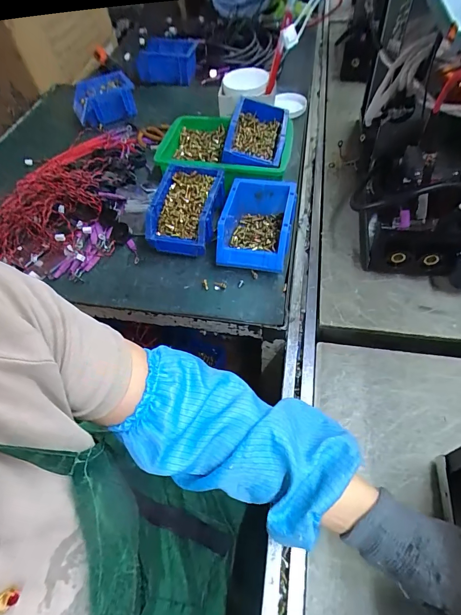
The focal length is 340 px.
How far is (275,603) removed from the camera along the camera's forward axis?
0.339 m

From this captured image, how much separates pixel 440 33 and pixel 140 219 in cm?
49.7

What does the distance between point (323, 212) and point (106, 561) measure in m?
0.628

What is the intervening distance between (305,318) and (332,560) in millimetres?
304

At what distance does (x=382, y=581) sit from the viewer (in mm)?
345

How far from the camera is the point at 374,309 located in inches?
20.49

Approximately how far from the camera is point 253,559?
638mm

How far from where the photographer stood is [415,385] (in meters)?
0.448

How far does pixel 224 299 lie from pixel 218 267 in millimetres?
59

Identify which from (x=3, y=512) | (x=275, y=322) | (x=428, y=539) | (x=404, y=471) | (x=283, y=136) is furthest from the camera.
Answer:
(x=283, y=136)

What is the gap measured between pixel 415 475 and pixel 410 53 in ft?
1.865

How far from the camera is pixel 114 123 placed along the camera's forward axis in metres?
0.813

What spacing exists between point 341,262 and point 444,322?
0.179 m

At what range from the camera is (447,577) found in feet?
0.813

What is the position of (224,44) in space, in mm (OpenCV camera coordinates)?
(-16, -700, 906)

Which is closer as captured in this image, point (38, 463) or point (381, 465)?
point (38, 463)

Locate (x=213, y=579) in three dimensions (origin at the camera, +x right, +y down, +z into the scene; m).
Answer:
(-0.022, 0.365, 0.457)

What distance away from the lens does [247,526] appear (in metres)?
0.673

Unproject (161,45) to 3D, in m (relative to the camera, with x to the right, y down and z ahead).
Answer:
(-0.191, -0.725, 0.940)

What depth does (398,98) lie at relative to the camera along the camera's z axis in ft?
1.741

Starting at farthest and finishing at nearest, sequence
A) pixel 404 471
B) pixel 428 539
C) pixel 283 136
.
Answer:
pixel 283 136 > pixel 404 471 > pixel 428 539

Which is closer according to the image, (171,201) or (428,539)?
(428,539)

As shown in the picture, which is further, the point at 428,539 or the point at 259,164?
the point at 259,164
